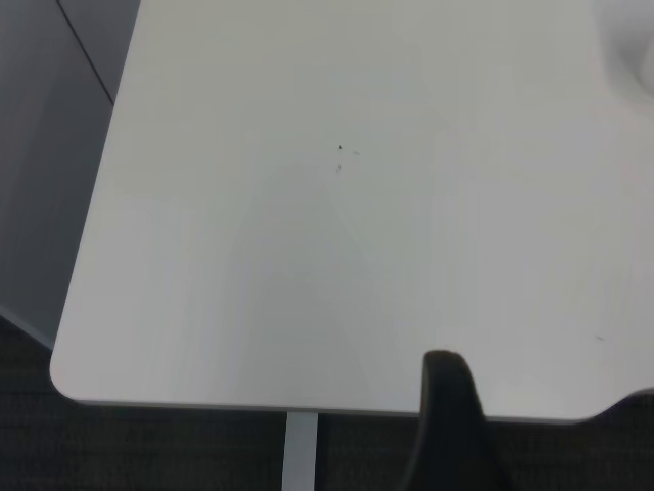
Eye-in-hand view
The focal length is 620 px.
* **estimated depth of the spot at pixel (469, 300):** 0.490 meters
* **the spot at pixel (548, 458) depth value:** 1.209 meters
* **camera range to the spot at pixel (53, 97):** 0.951 meters
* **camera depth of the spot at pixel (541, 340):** 0.472 meters
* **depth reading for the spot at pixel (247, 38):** 0.630 meters
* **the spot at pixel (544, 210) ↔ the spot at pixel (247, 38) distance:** 0.334 meters
